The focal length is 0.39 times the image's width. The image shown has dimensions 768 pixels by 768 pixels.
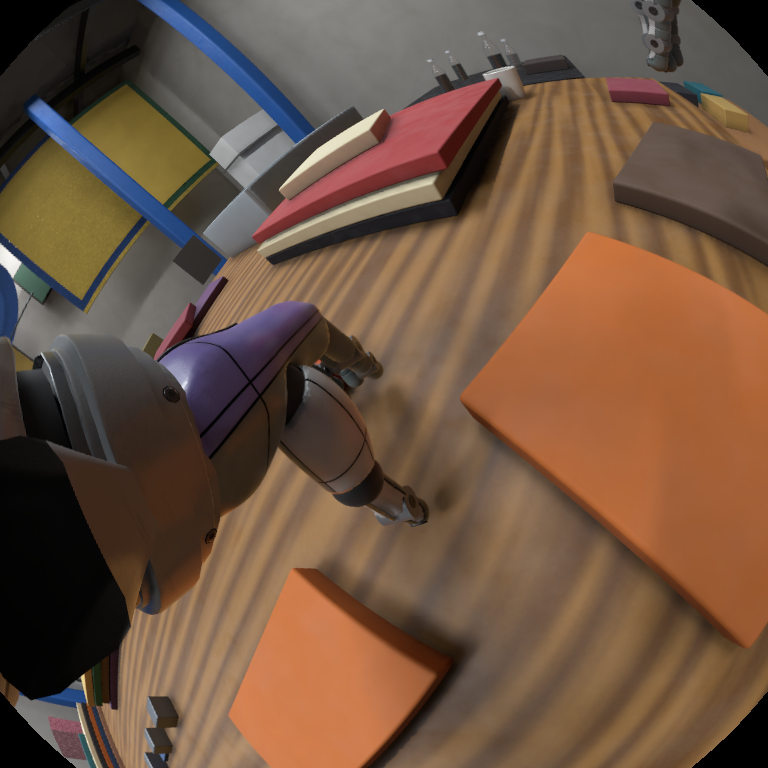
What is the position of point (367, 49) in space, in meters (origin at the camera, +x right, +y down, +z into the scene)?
(-0.138, -2.797, 1.322)

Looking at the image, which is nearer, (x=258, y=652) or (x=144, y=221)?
(x=258, y=652)

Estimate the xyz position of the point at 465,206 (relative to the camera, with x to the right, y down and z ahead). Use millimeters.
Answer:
(96, -210, 298)

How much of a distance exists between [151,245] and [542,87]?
4.436 metres

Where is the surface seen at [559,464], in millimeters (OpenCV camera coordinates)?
(79, 36, 113)

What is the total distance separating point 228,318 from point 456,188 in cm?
51.5

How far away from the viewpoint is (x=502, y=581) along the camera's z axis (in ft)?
0.405

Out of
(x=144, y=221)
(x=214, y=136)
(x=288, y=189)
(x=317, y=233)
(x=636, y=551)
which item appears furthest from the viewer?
(x=214, y=136)

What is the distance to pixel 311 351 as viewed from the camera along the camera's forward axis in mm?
111

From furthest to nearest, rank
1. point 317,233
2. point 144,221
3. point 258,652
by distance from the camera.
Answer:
point 144,221
point 317,233
point 258,652

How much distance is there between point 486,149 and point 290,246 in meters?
0.374

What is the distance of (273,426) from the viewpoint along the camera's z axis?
2.87 inches

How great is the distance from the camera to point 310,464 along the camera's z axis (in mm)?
93

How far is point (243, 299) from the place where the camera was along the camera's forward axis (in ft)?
1.871

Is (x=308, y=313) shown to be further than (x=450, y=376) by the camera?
No

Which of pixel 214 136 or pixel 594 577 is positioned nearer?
pixel 594 577

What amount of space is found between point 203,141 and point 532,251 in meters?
4.974

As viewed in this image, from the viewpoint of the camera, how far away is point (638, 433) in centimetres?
9.7

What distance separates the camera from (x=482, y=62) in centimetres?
119.1

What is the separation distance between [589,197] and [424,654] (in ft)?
1.277

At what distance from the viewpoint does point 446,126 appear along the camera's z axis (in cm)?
28.1

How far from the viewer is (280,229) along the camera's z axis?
46.7 cm

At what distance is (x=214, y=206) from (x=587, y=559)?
501.7 cm
